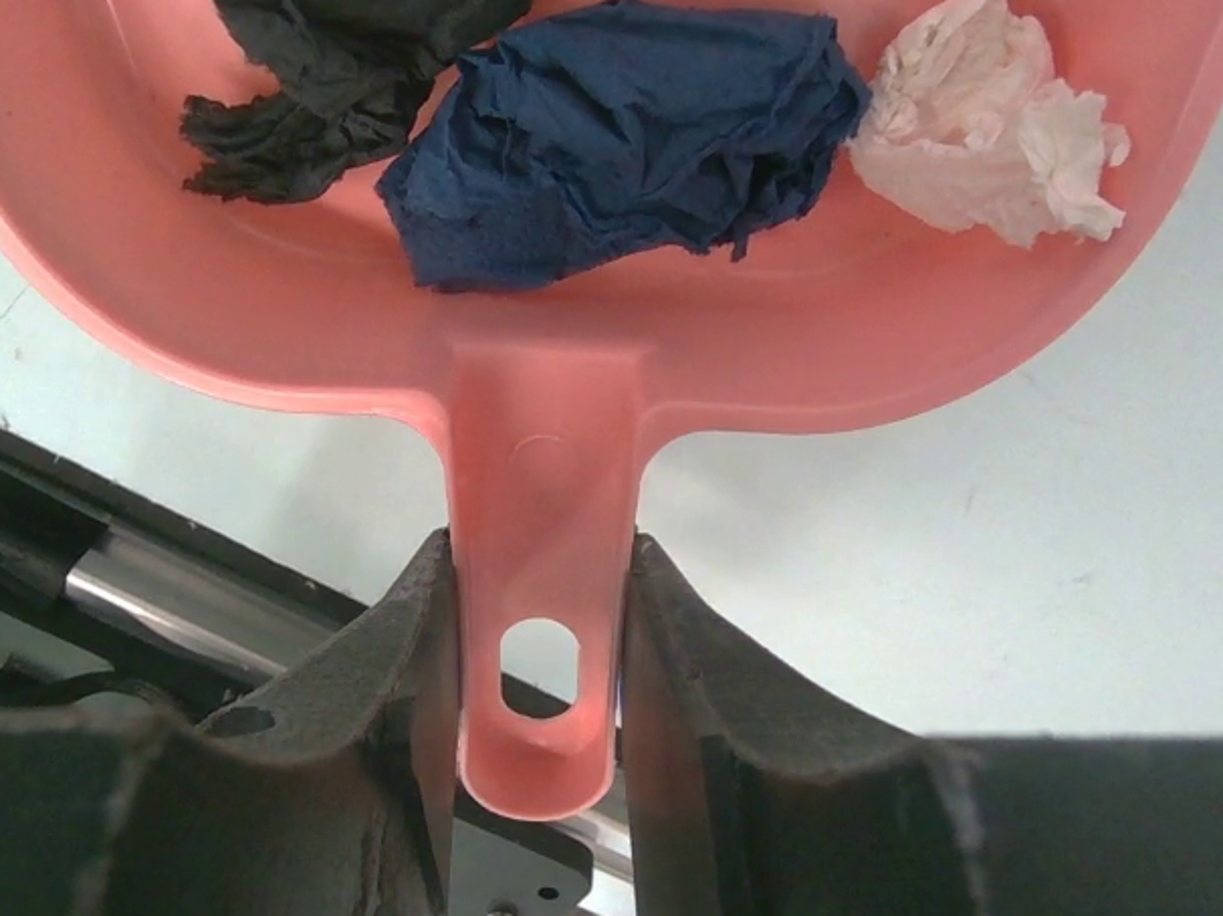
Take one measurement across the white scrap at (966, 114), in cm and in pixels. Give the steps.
Actual span ≈ 3.1 cm
Edge pixels: (901, 31), (1056, 231)
Span in the image = √((1056 − 901)² + (231 − 31)²) = 253 px
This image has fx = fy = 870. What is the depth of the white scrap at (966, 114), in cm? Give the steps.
Depth = focal length × actual span ÷ span in the image = 870 × 3.1 ÷ 253 = 10.7 cm
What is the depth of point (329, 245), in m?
0.130
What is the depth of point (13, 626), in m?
0.222
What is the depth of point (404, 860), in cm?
7.1
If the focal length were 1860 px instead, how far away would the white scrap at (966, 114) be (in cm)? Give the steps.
Depth = focal length × actual span ÷ span in the image = 1860 × 3.1 ÷ 253 = 22.8 cm
